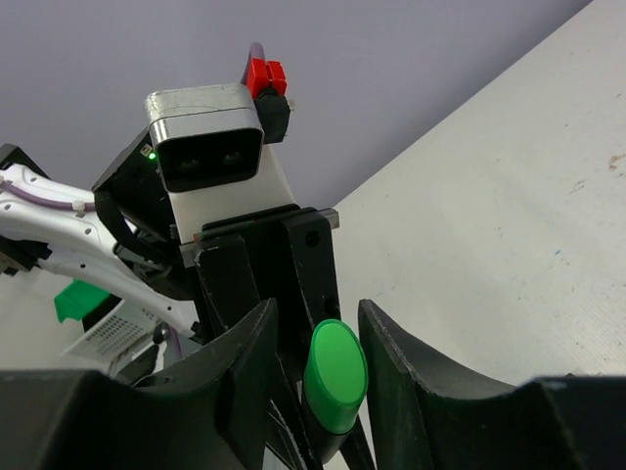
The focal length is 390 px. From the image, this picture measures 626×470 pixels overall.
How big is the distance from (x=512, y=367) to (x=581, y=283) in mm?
108

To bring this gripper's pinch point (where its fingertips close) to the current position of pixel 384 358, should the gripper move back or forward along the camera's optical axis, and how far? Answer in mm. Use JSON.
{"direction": "back", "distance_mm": 61}

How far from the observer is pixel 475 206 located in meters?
0.520

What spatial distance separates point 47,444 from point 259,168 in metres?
0.158

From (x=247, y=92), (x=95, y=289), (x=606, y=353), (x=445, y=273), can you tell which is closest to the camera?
(x=247, y=92)

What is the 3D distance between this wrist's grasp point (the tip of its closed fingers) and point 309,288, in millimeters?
26

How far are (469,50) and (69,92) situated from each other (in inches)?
25.97

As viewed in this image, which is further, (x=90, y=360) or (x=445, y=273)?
(x=90, y=360)

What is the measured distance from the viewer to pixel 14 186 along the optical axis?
0.349 meters

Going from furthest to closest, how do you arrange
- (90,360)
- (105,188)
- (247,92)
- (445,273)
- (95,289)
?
1. (90,360)
2. (95,289)
3. (445,273)
4. (105,188)
5. (247,92)

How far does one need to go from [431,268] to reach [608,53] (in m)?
0.388

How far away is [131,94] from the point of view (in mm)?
608

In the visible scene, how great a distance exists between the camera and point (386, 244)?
591 millimetres

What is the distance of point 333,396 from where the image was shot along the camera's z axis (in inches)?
4.31

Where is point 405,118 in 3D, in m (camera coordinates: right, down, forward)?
(0.158, -0.228, 0.716)

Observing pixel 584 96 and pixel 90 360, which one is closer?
pixel 584 96

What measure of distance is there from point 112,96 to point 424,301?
565 mm

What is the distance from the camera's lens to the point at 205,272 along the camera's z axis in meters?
0.160

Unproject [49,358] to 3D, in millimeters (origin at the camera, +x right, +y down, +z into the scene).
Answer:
(-692, 300, 968)

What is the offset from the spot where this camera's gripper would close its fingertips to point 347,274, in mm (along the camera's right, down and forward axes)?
(44, 35, 458)

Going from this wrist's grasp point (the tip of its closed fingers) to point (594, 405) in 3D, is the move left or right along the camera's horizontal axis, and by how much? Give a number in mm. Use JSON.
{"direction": "right", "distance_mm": 24}

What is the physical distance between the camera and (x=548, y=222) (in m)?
0.435

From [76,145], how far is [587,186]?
747mm

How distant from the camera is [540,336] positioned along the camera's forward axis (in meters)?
0.370

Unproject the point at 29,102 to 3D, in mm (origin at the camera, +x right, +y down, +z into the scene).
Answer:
(-450, -215, 588)

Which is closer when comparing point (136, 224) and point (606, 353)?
point (136, 224)

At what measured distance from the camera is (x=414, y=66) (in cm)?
66.4
